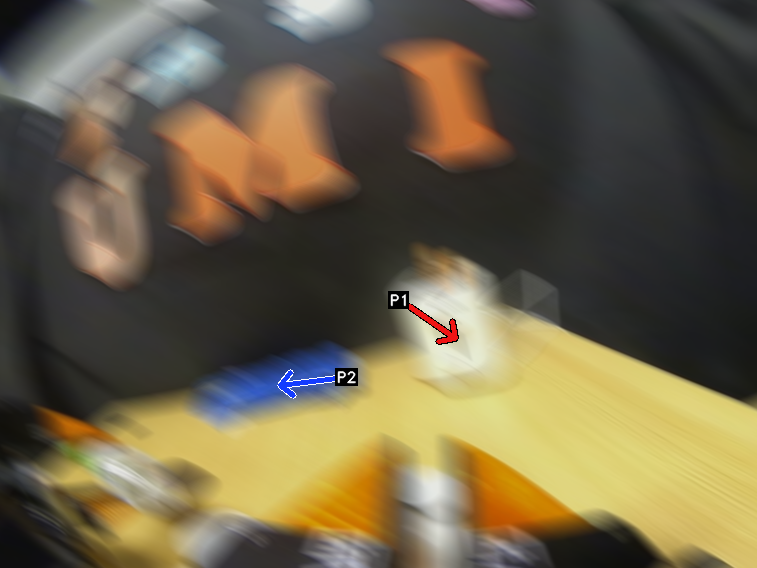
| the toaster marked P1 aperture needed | 0.112 m |
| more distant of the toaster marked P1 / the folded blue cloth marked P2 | the folded blue cloth |
